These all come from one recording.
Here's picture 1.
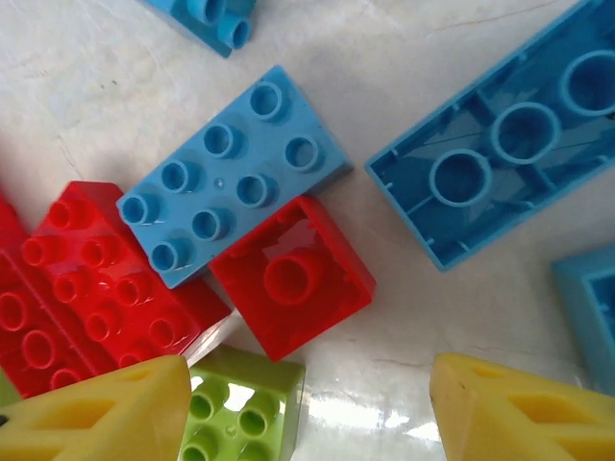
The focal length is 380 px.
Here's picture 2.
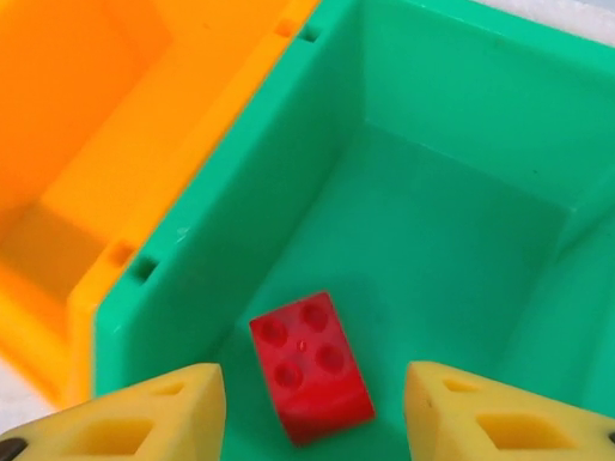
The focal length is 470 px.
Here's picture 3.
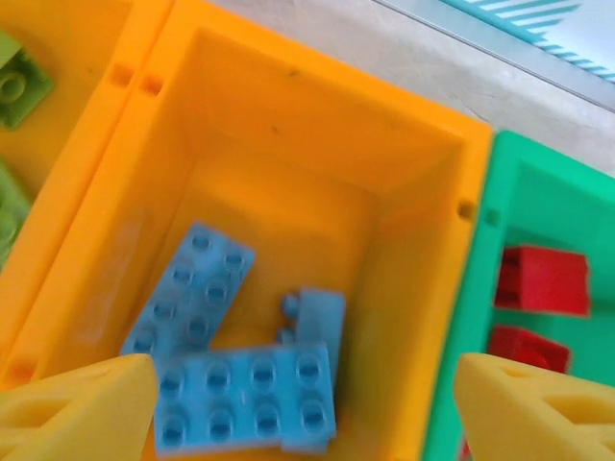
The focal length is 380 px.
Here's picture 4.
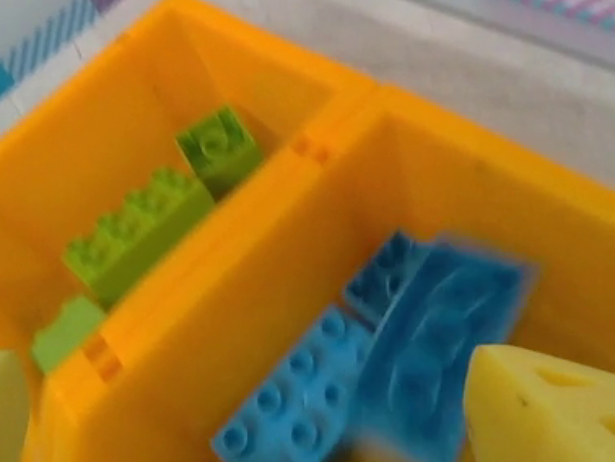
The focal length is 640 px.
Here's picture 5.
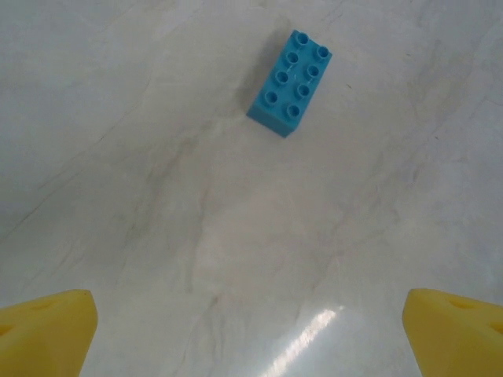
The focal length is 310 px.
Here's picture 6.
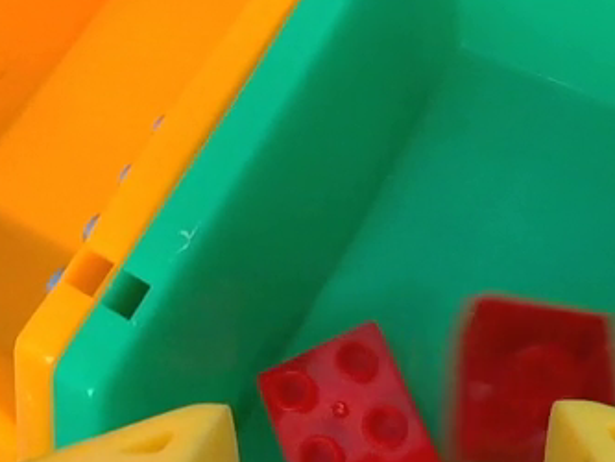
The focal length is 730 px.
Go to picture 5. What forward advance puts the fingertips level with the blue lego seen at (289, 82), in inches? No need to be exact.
6 inches
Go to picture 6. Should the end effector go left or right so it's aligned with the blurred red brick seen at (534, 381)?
right
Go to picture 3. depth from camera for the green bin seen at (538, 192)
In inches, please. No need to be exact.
6 inches
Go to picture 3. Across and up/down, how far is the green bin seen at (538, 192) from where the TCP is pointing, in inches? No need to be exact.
4 inches to the right / 1 inch up
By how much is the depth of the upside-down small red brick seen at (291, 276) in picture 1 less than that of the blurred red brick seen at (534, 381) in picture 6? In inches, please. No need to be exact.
3 inches
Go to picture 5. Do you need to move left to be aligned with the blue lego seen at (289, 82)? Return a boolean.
false
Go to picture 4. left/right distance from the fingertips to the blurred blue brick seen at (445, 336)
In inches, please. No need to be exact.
2 inches to the right
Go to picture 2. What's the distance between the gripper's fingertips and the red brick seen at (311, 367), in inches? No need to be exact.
3 inches
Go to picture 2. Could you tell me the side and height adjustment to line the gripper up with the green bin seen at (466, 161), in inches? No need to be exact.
3 inches to the right / 0 inches up
